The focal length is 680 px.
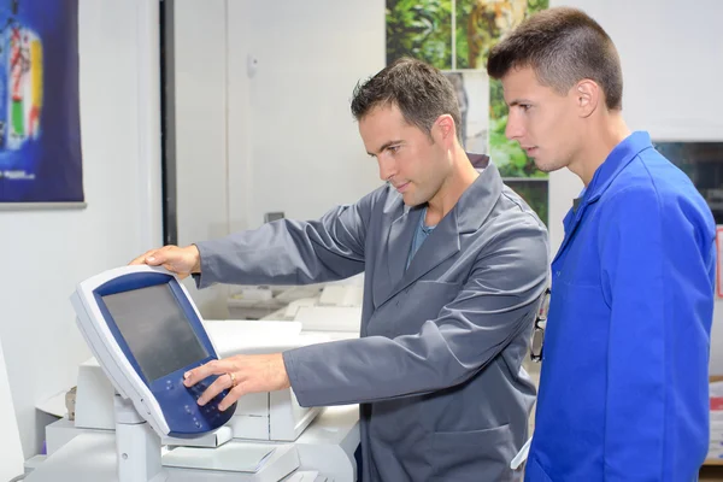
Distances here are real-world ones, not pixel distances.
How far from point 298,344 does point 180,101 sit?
1.61 meters

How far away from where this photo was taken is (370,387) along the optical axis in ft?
3.86

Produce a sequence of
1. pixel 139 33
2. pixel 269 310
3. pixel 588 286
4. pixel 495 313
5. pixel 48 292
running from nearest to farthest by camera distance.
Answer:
pixel 588 286 < pixel 495 313 < pixel 48 292 < pixel 139 33 < pixel 269 310

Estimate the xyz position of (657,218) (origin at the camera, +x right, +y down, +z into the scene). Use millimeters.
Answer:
(380, -29, 870)

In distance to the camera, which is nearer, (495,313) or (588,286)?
(588,286)

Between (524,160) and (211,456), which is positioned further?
(524,160)

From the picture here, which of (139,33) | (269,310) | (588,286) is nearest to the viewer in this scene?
(588,286)

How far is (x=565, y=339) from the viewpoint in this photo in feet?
3.29

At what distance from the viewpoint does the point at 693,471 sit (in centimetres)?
88

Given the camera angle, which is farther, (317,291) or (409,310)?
(317,291)

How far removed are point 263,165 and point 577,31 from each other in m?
2.79

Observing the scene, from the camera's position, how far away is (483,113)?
3480mm

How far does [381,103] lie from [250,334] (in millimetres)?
613

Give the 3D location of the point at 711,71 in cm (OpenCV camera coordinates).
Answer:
(173, -84, 335)

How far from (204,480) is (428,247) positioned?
0.61 metres

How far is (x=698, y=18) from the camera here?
334 cm

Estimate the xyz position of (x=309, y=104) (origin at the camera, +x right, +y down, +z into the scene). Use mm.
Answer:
(-283, -738, 3652)

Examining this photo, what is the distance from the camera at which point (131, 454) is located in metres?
1.12

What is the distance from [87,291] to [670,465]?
84 cm

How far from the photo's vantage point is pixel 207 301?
319 centimetres

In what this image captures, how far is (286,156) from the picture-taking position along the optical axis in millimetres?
3678

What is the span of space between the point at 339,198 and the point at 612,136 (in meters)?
2.63

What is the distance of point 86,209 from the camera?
2.11 meters
